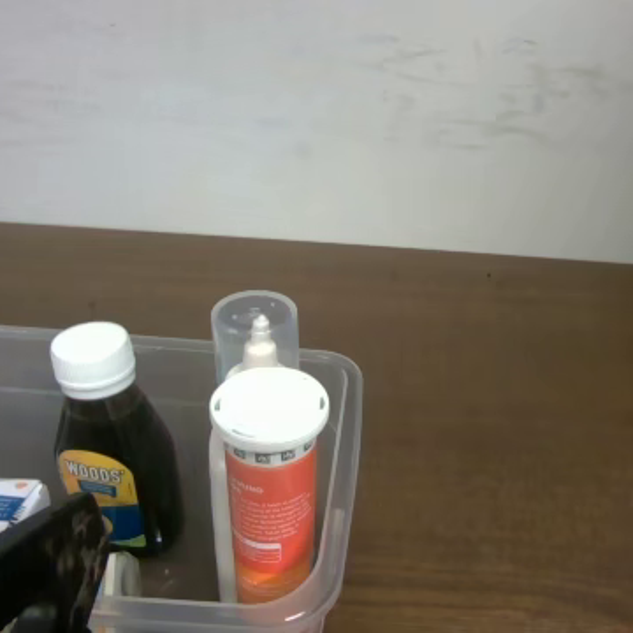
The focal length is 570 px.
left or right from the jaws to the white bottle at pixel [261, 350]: left
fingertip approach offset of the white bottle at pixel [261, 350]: 3.7 inches
